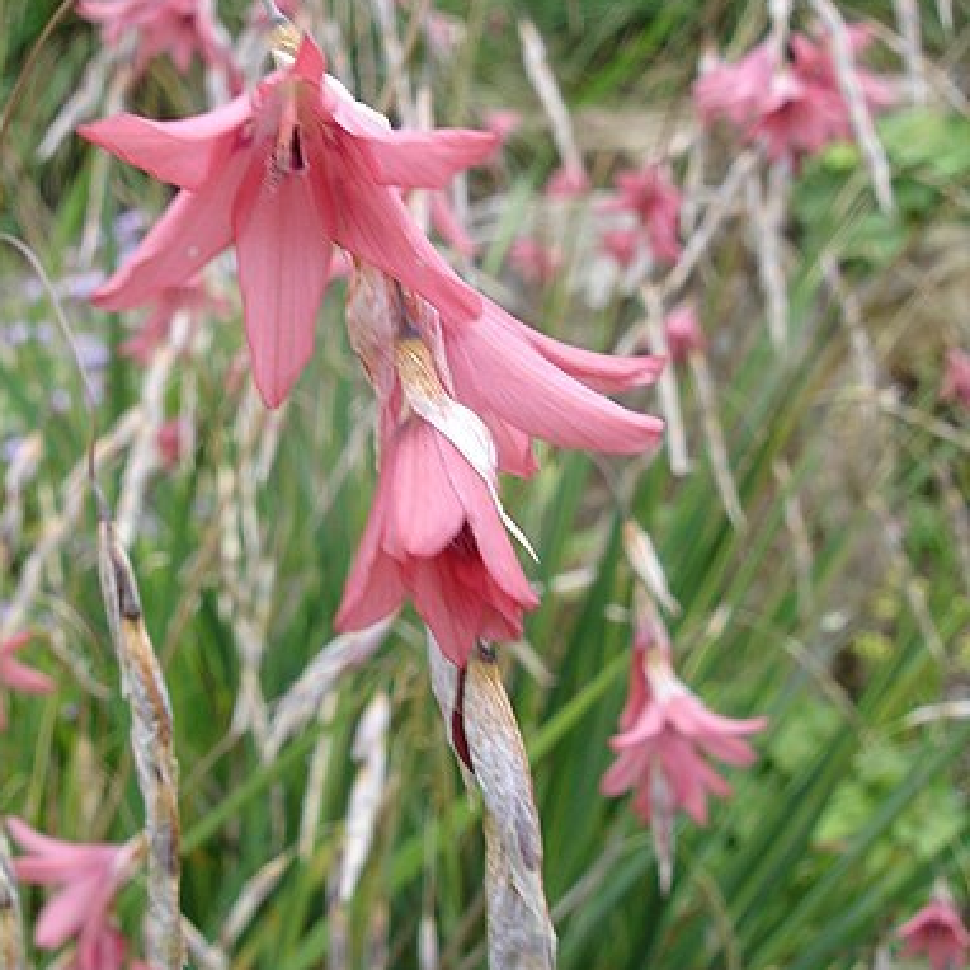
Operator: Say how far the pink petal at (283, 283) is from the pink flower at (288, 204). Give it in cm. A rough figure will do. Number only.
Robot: 1
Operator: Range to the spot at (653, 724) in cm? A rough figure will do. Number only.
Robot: 42
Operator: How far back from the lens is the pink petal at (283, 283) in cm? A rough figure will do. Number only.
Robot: 28
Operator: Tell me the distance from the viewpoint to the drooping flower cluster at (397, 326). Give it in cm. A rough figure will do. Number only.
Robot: 26
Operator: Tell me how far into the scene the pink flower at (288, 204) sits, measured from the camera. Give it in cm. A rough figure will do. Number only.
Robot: 28
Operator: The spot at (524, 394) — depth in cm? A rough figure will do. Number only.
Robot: 27
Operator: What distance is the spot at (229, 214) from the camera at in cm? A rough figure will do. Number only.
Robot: 28
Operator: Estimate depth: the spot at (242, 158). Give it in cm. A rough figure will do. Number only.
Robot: 28
